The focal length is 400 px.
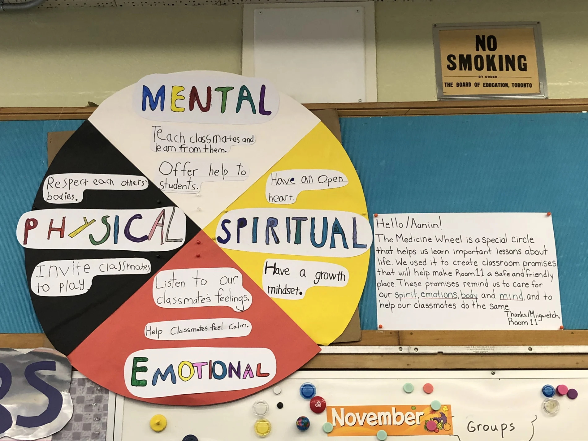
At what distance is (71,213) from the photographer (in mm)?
1203

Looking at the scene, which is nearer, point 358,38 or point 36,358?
point 36,358

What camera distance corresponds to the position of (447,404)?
1115mm

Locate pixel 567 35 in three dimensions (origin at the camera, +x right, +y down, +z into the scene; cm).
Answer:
(92, -63, 136)

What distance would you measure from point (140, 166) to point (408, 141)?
83cm

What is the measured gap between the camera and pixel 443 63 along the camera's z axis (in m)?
1.35

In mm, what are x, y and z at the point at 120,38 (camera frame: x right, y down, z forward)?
(-596, -627, 1382)

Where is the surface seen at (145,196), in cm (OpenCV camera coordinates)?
(-45, -7, 121)

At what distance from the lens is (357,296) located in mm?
1166

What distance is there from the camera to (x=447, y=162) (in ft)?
4.09

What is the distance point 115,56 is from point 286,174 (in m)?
0.74

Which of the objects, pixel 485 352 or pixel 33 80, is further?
pixel 33 80

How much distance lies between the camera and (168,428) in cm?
111

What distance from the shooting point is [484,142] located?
4.11ft

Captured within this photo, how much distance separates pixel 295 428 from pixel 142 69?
1.23m

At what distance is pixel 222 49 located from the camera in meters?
1.37

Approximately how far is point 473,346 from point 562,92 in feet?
2.91

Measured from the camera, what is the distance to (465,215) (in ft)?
3.97

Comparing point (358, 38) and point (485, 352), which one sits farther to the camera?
point (358, 38)

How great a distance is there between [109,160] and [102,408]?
2.36 feet

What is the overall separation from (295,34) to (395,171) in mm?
584
